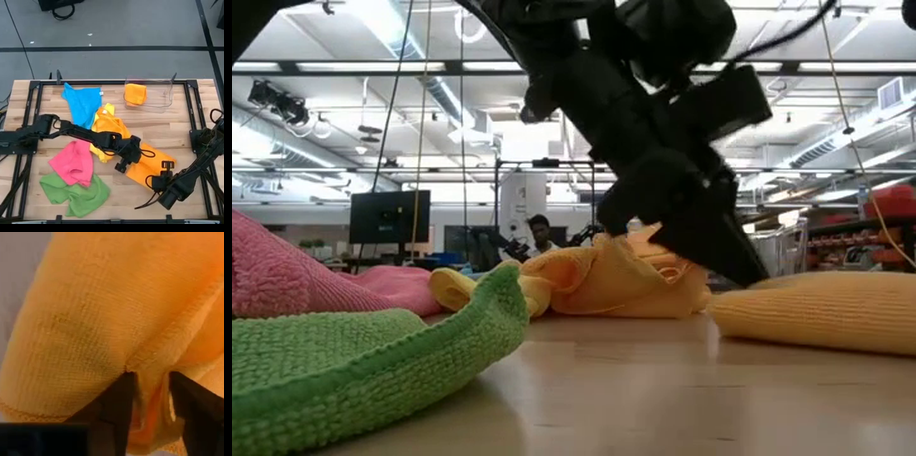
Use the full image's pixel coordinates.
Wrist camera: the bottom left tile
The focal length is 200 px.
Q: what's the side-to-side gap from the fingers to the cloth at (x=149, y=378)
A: left by 0.1 in
